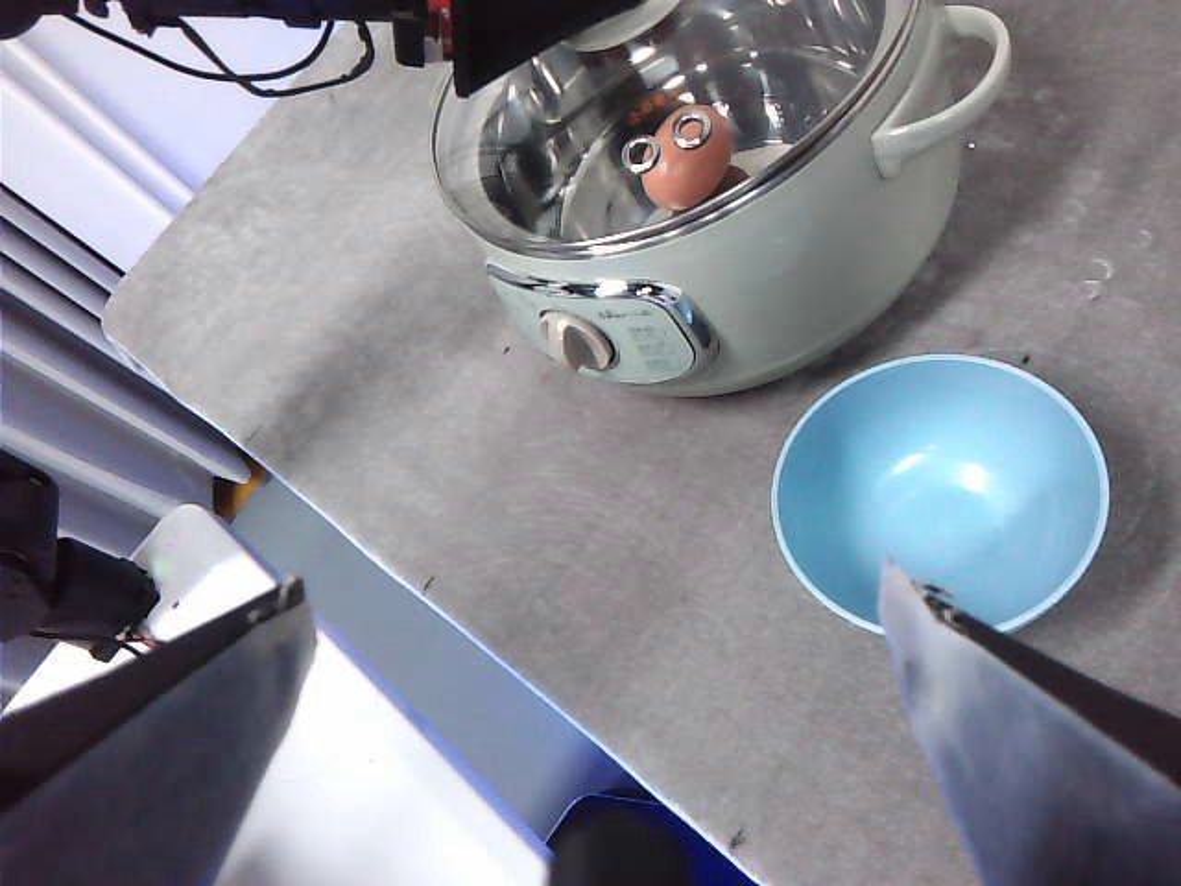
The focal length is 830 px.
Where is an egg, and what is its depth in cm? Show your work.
Location: (687, 161)
Edge pixels: (660, 149), (727, 169)
Size in the image = √((727 − 660)² + (169 − 149)²) = 70 px
Actual size ≈ 3.6 cm
Distance = focal length × actual size ÷ size in the image = 830 × 3.6 ÷ 70 = 42.7 cm
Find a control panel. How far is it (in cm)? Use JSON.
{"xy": [600, 333], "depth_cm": 38.0}
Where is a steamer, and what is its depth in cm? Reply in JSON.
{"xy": [739, 277], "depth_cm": 34.8}
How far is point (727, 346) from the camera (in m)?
0.381
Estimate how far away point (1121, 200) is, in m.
0.401
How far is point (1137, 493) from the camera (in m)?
0.339
